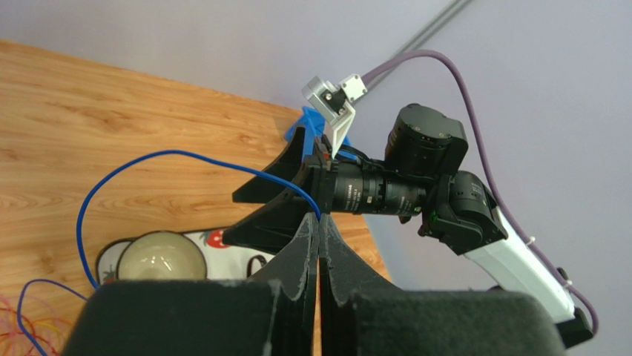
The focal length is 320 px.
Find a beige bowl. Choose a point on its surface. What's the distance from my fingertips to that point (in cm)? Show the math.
Where the fingertips would meet: at (318, 220), depth ≈ 14.9 cm
Beige bowl: at (163, 256), depth ≈ 51.8 cm
Forward = object depth - fingertip depth = 51.8 - 14.9 = 36.9 cm
Right of the fingertips ≈ -25.5 cm
Down from the fingertips ≈ 10.4 cm
Total distance = √(forward² + right² + down²) = √(36.9² + (-25.5)² + 10.4²) = 46.0 cm
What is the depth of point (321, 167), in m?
0.269
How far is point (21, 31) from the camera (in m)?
0.561
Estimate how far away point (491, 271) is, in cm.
38.3
